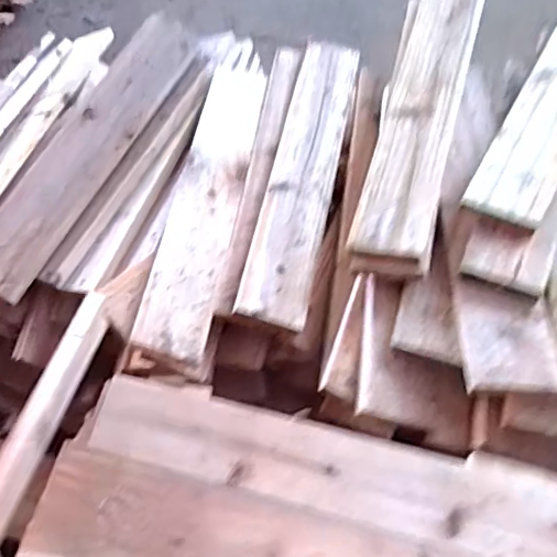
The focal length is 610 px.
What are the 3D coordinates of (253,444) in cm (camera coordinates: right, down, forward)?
(-2.7, 16.2, 60.0)

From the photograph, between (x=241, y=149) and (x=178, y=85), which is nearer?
(x=241, y=149)

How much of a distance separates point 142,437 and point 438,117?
532 millimetres

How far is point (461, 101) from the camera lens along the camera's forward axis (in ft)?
2.832

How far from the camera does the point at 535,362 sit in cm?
65.6

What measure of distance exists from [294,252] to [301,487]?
0.952ft

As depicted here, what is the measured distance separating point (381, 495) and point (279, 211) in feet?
1.191

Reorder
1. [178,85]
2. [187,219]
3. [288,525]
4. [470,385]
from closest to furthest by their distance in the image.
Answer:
[288,525] → [470,385] → [187,219] → [178,85]

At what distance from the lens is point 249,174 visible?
2.703ft

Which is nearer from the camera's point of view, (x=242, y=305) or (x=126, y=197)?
(x=242, y=305)

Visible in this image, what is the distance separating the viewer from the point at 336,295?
2.539ft

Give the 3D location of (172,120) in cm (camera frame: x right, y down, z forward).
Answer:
(-16.2, -23.4, 90.7)

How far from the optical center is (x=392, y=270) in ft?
2.366

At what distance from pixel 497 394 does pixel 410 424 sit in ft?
0.302

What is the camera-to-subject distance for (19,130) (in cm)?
91.7

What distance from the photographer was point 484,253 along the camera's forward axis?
2.339 feet

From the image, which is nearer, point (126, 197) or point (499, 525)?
point (499, 525)

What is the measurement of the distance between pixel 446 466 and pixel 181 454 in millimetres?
252

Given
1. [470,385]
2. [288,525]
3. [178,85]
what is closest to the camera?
[288,525]

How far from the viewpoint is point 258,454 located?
59.6 centimetres

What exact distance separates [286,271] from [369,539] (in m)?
0.313

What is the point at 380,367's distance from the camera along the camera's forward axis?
68.9cm

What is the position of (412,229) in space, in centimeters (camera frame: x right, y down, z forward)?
(14.1, -5.3, 71.7)
